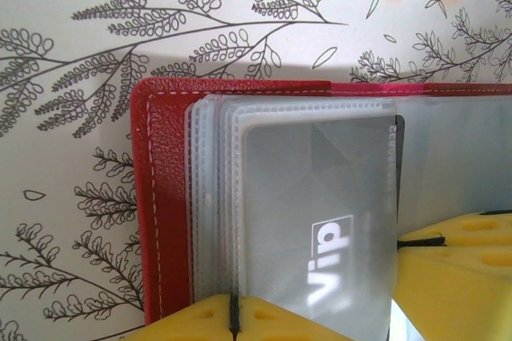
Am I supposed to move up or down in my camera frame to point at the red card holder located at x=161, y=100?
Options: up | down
up
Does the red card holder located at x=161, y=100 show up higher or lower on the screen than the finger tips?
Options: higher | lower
higher
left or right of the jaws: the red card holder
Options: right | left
left
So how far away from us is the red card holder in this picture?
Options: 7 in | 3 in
3 in
